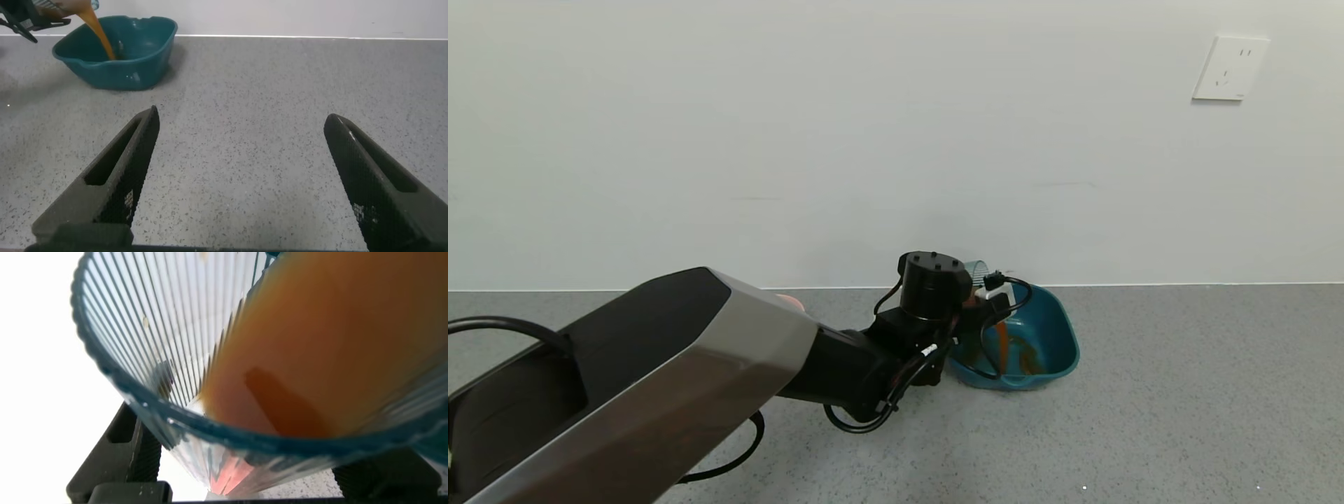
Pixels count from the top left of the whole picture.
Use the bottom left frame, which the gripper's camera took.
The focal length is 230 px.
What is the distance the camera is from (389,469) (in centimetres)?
6.7

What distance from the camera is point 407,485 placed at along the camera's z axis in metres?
0.065

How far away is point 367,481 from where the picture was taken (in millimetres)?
71

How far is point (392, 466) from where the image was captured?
0.220 ft

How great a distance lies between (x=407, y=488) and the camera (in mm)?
65
